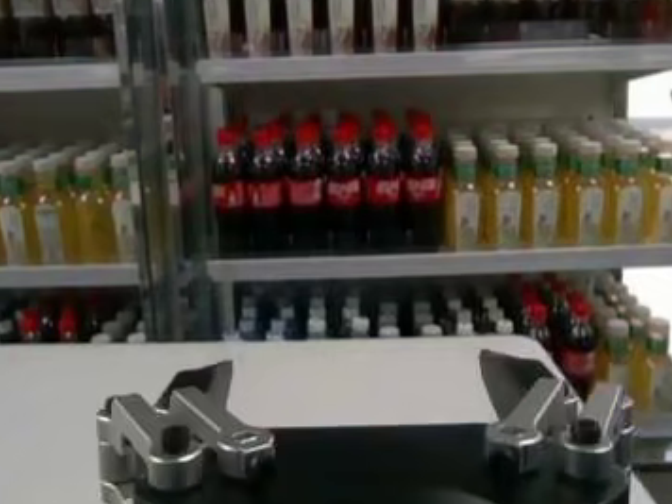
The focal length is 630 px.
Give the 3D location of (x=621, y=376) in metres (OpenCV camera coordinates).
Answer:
(0.538, 0.234, 1.170)

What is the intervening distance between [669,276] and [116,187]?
53.22 inches

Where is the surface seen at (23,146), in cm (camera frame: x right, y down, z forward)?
(-66.6, -22.6, 133.3)

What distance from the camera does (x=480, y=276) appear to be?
136.0 centimetres

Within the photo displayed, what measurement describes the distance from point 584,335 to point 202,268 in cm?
71.3

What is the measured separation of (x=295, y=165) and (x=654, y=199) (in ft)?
2.10

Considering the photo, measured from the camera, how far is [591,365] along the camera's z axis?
116.6 centimetres

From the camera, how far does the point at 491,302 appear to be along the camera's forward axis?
127.3cm

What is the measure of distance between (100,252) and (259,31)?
0.50 meters

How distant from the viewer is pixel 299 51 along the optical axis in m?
1.11

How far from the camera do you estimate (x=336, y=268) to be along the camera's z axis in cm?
113.1

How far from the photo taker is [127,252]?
45.71 inches

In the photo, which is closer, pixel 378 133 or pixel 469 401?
pixel 469 401

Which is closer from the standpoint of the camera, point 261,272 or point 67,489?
point 67,489

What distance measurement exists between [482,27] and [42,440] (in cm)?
95.4

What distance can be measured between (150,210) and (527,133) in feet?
2.40

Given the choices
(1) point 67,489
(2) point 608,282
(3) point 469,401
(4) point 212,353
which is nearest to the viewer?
(1) point 67,489

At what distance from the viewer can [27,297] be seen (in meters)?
1.39

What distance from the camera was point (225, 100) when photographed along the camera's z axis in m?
1.37

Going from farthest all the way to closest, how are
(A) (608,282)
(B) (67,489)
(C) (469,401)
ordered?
(A) (608,282), (C) (469,401), (B) (67,489)

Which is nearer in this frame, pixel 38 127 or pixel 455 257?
pixel 455 257

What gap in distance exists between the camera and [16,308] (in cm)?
138.3

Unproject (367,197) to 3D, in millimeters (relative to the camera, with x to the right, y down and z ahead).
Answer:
(57, -99, 1128)
